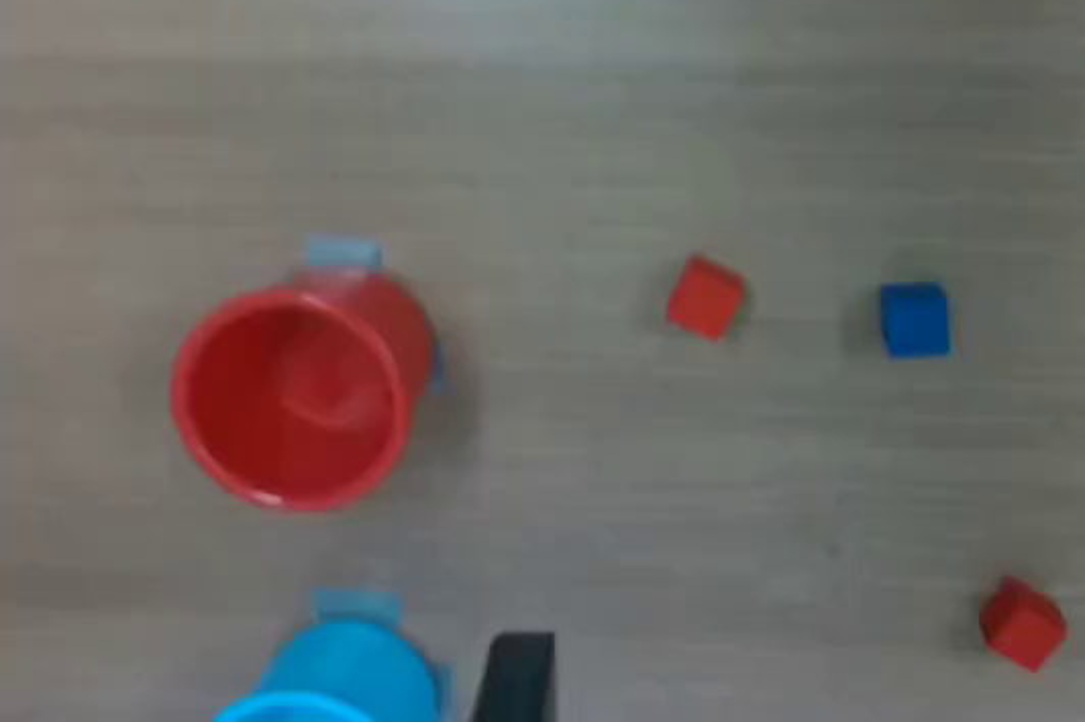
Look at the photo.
Tell me the distance from the camera to the red cup at (300, 376). Give it in cm. Answer: 56.6
What does the red cup at (300, 376) measure across, in cm? Answer: 10.7
At what distance from the camera does the blue cup at (347, 669) appear, in cm? Answer: 55.7
How far apart are the small red cube at (1022, 621) and the blue cup at (347, 669) in real space, point to point, in cm? Answer: 29.8
